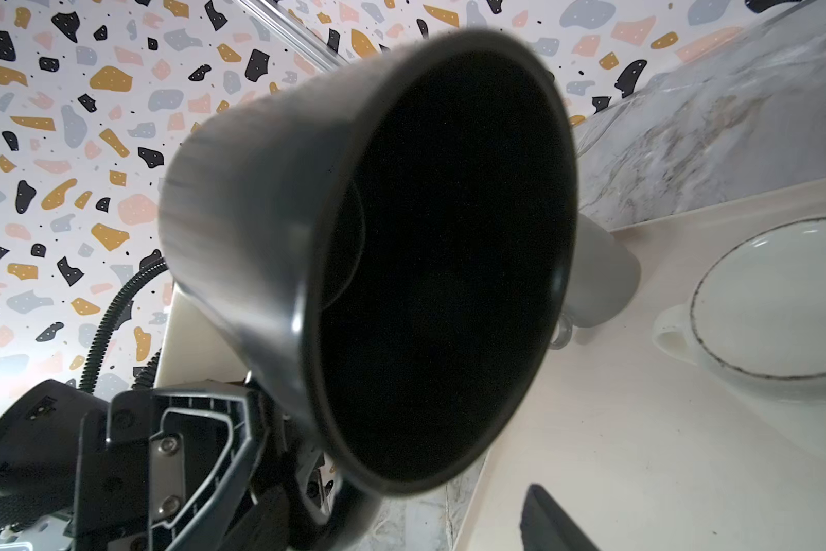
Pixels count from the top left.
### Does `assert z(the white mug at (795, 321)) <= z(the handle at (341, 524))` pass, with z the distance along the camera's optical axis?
No

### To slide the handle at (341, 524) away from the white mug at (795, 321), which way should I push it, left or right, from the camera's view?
Left

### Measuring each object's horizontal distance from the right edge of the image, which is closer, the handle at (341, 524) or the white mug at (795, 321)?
The white mug

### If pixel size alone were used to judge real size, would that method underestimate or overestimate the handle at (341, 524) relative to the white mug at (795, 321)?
Overestimate

